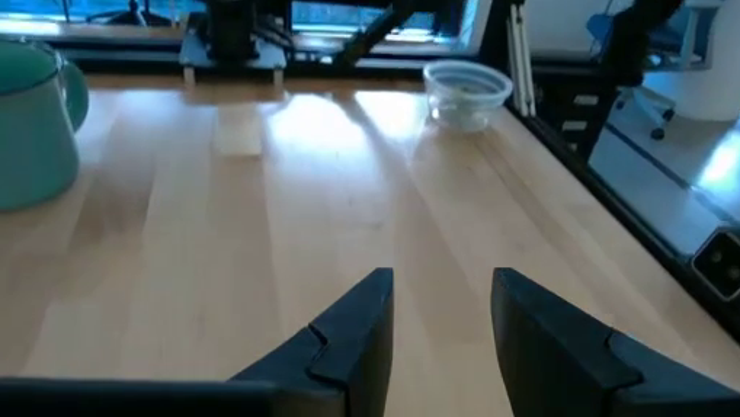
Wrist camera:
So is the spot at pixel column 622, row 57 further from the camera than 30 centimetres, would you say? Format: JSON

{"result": true}

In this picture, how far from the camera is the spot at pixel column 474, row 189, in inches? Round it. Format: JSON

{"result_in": 18}

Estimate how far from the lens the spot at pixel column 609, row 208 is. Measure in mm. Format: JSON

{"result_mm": 465}

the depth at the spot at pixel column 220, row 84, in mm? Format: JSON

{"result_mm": 579}

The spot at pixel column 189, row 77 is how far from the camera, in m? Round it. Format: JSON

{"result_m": 0.57}

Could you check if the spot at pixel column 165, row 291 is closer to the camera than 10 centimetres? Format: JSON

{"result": false}

